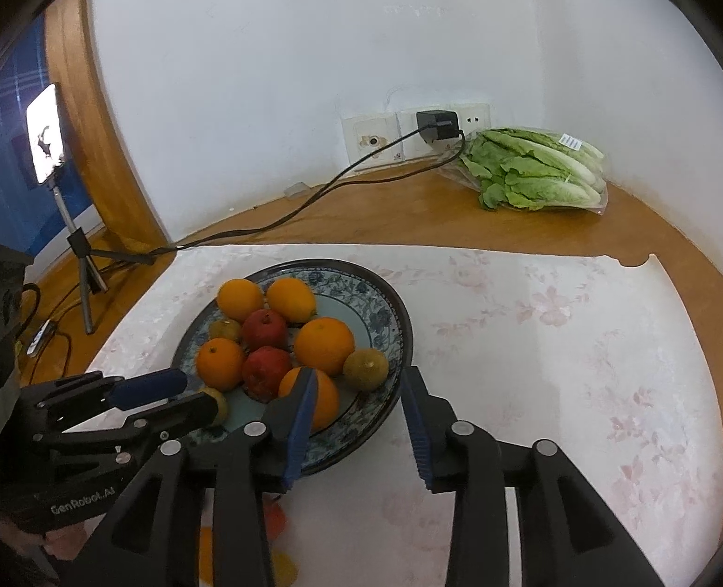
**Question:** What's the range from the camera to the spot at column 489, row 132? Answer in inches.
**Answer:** 11.9 inches.

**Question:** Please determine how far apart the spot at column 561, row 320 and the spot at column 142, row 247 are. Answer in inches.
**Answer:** 21.9 inches.

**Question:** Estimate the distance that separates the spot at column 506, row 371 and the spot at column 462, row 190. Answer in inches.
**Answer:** 10.4 inches.

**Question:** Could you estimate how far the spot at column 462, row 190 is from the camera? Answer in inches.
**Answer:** 13.3 inches.

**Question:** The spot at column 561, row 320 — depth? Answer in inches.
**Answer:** 6.6 inches.

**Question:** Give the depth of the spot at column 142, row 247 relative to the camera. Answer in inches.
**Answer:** 14.7 inches.

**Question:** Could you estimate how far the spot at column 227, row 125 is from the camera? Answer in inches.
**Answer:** 13.0 inches.

